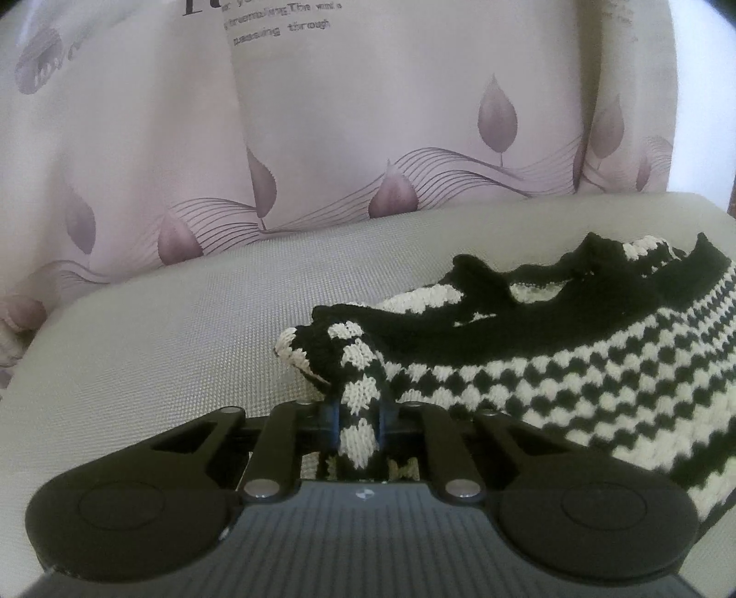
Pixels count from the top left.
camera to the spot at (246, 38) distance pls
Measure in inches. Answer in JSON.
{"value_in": 7.9}
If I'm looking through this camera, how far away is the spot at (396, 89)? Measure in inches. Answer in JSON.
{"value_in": 11.3}
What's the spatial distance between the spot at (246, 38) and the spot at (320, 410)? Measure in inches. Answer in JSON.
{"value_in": 11.0}
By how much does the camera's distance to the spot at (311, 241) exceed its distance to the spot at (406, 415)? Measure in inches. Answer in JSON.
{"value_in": 9.9}
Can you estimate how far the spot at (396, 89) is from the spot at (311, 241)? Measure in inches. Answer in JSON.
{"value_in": 7.1}
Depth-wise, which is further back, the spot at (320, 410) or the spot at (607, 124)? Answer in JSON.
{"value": "spot at (607, 124)"}
